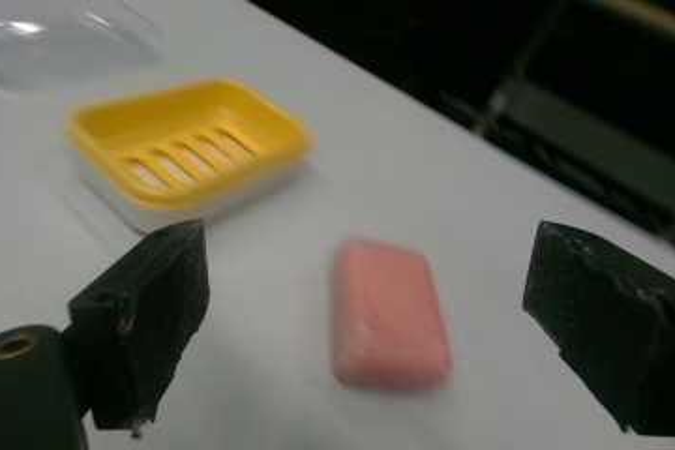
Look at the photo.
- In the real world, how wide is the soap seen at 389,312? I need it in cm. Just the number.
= 5.5
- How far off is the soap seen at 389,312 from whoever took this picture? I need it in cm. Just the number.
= 19.6
